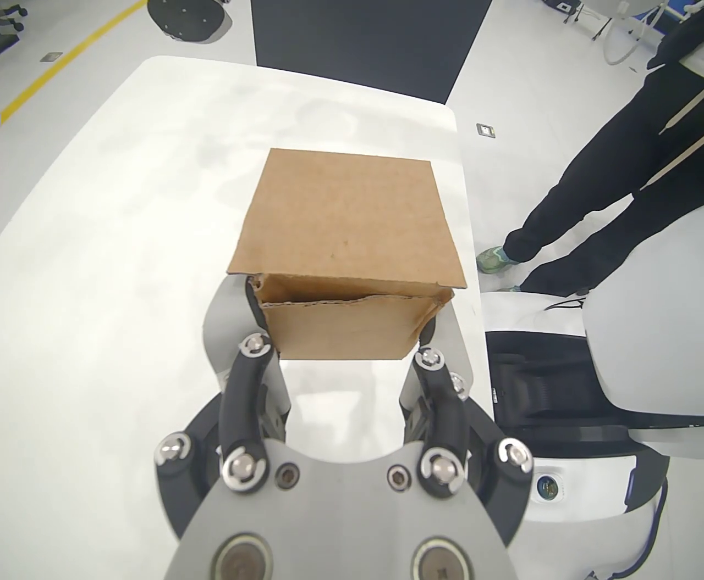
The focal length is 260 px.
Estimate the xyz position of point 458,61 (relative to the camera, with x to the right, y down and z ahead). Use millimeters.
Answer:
(396, -799, 853)

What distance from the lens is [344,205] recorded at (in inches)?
4.26

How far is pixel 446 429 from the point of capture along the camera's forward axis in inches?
2.63

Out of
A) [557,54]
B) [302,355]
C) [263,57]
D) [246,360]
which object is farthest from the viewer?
[557,54]

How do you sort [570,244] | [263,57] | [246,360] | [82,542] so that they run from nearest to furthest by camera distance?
1. [246,360]
2. [82,542]
3. [263,57]
4. [570,244]

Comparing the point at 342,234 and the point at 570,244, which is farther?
the point at 570,244

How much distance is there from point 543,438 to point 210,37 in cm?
97.1

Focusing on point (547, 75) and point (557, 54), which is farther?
point (557, 54)

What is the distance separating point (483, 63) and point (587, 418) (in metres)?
2.91

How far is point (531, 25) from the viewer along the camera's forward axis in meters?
2.99

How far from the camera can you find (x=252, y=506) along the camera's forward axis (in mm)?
52

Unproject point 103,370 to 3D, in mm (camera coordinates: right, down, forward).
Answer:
(-232, 75, 241)

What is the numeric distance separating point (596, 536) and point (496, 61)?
3.34m

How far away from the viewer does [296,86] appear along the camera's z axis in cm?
46.2

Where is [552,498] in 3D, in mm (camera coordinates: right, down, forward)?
(440, 432, 507)

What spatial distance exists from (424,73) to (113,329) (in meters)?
1.17

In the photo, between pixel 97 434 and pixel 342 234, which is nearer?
pixel 342 234

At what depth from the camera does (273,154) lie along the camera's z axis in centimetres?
12.7

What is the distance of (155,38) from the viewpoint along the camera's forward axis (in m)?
1.67

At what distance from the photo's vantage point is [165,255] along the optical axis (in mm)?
299

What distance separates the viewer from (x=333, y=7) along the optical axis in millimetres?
765

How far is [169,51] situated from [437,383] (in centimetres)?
255.6

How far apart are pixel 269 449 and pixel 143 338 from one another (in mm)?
269
